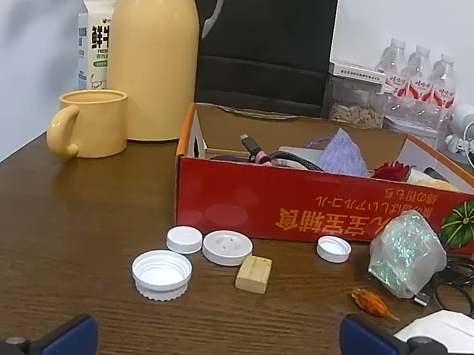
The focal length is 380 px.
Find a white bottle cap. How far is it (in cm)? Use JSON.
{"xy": [223, 248], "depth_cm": 30.2}
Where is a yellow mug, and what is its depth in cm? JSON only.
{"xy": [90, 124], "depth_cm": 45.4}
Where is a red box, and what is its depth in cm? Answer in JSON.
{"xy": [251, 199], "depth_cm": 31.5}
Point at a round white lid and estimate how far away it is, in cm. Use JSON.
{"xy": [333, 248], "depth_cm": 31.9}
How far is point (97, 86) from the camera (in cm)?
59.1
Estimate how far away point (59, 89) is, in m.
0.773
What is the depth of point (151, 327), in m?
0.233
